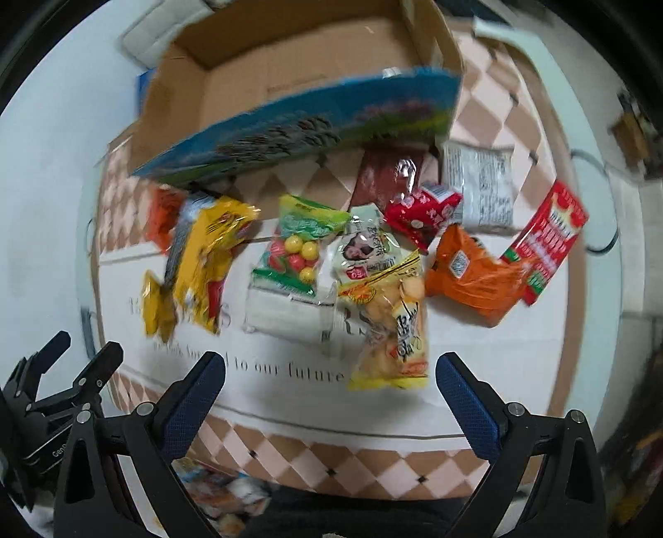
Length of the straight line joining the empty cardboard box located at (289, 78) and the large yellow-and-black bag located at (206, 257), in inches? No need to be exact.
10 inches.
What's farther from the viewpoint: the white pack located at (286, 311) or the yellow biscuit bag located at (394, 326)?
The white pack.
Could you tell me how far apart the surface at (354, 312) and the red packet located at (546, 240) really are, in inches? No need to be exact.
9 inches.
whether the red packet located at (546, 240) is farther from the viewer than the empty cardboard box located at (289, 78)
Nope.
Can you tell if the surface at (354, 312) is more than 20 inches away from the camera?
Nope.
How far into the scene is the surface at (185, 220), counting from the camera, in inches? No need to be exact.
10 inches.
The surface at (214, 347) vs the surface at (401, 189), which is nearer the lens?
The surface at (401, 189).
depth from camera for the surface at (171, 158)
Use inches. No need to be exact.
8 inches.
